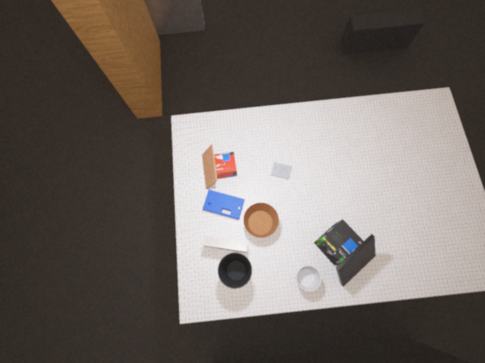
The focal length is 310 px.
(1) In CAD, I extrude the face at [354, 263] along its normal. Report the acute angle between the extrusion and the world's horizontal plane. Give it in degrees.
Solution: 29
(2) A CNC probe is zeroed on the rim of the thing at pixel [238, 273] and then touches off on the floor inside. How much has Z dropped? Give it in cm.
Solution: 9.5
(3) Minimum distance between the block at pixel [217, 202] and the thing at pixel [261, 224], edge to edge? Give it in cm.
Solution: 2.3
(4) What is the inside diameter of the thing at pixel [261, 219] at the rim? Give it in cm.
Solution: 10.8
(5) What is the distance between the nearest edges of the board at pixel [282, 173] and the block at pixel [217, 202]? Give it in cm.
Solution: 12.3
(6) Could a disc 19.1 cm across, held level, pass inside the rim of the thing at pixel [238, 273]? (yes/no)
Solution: No
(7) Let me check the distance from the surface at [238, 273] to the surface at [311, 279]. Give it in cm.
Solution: 22.4
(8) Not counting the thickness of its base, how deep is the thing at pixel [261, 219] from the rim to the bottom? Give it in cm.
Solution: 5.7
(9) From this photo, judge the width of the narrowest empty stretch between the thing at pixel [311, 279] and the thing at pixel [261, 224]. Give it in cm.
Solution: 12.7
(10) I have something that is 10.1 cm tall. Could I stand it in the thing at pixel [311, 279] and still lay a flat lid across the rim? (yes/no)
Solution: No
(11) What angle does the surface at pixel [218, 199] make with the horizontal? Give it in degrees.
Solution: 0
